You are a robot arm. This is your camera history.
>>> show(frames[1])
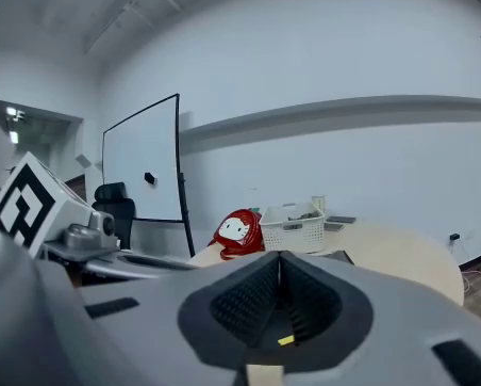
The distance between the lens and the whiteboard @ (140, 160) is one hundred twenty-four centimetres.
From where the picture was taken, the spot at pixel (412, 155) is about sixty-six centimetres away.
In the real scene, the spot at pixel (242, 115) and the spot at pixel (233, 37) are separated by seventy-one centimetres, point to point.
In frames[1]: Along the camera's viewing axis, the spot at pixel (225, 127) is one hundred eighteen centimetres out.
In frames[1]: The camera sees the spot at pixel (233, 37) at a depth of ninety-six centimetres.
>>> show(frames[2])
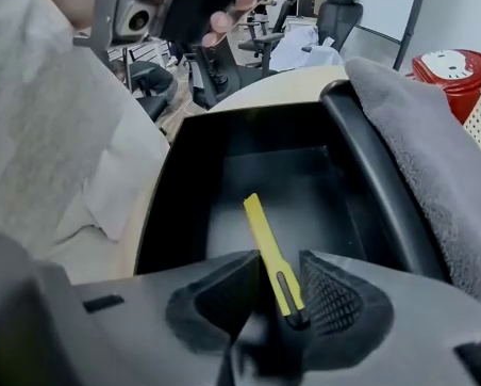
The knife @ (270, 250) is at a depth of eleven centimetres.
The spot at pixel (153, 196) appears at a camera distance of ten centimetres.
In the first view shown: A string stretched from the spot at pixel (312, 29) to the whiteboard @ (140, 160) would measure one hundred sixty-five centimetres.
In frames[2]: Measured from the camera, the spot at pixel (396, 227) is five centimetres away.
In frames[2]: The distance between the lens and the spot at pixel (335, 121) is nine centimetres.
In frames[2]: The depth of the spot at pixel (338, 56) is seventy-one centimetres.
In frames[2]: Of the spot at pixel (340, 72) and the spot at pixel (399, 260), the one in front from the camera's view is the spot at pixel (399, 260).
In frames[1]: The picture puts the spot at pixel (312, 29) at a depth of seventy-one centimetres.
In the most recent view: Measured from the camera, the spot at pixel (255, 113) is twelve centimetres away.
